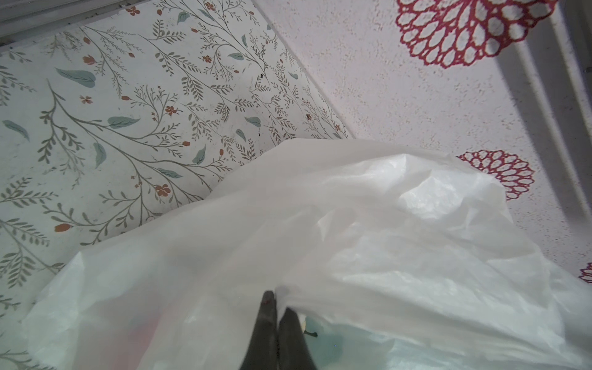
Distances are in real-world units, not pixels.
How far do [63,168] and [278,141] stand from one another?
28.3cm

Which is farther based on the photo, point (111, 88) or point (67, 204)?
point (111, 88)

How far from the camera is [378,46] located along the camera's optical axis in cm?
41.2

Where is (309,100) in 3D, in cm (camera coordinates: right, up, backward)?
(6.7, 17.5, -46.0)

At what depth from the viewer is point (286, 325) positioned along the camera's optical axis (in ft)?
0.223

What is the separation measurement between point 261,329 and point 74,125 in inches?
11.19

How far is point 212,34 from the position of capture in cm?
35.2

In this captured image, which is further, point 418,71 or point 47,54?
point 418,71

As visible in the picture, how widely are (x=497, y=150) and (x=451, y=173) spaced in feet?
1.546

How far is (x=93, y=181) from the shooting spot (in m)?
0.221

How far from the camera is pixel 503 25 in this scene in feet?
1.055

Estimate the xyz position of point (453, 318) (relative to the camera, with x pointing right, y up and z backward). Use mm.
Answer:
(76, -54, -89)

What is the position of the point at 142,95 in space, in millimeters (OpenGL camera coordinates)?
(-176, 108, -268)

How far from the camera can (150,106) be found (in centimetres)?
27.0

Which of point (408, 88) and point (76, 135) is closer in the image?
point (76, 135)

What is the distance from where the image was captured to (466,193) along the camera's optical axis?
133mm

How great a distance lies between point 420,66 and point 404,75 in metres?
0.029

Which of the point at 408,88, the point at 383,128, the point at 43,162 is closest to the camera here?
the point at 43,162

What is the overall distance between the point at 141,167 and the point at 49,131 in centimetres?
8.5

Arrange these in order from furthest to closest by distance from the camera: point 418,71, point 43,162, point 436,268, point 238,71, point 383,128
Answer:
point 383,128
point 418,71
point 238,71
point 43,162
point 436,268

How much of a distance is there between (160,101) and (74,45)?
0.098 metres

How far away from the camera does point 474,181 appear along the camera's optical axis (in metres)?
0.134

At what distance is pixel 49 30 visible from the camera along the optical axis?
0.760 ft
